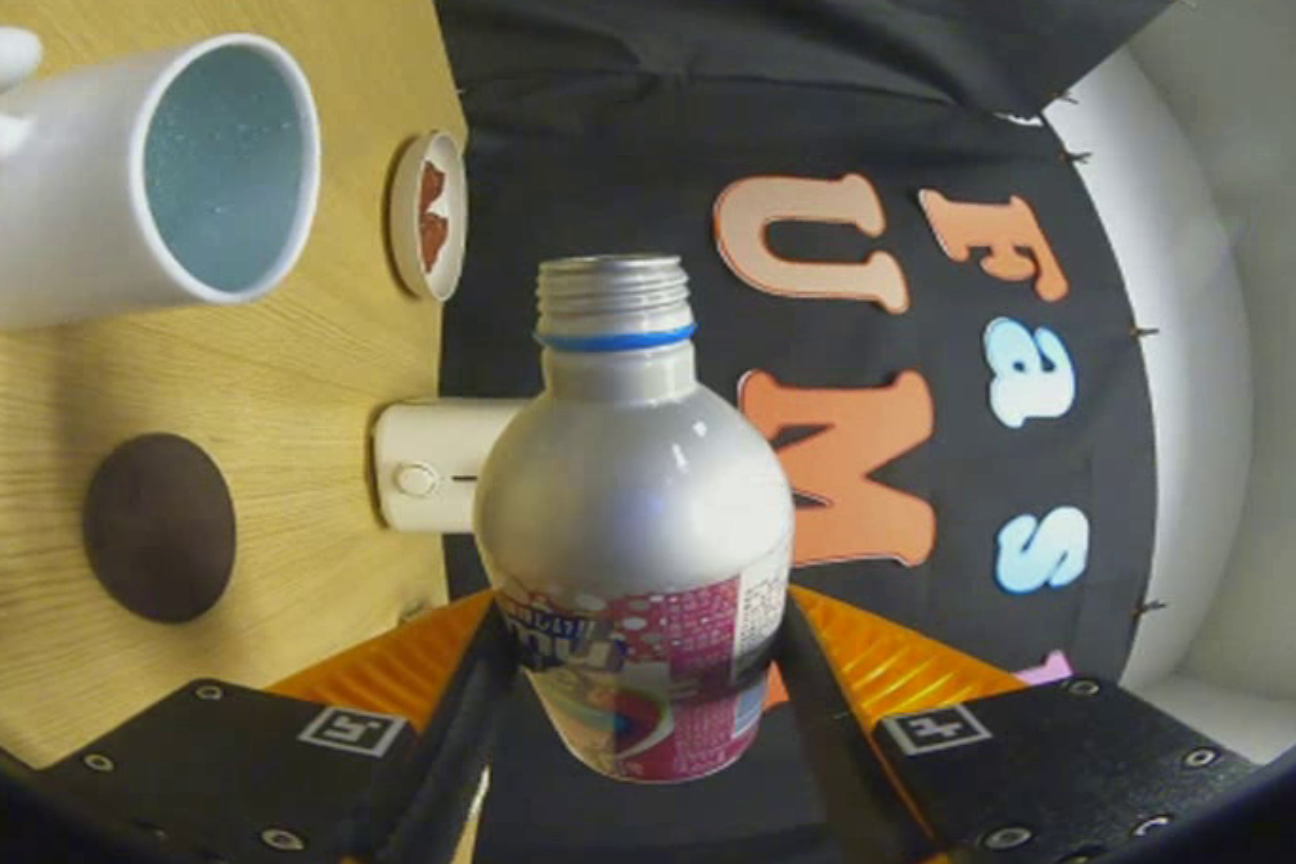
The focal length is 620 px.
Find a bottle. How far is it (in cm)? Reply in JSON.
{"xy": [635, 487], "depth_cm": 10.4}
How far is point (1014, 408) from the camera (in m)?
0.839
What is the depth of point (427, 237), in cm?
58.9
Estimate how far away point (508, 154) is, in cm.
86.1
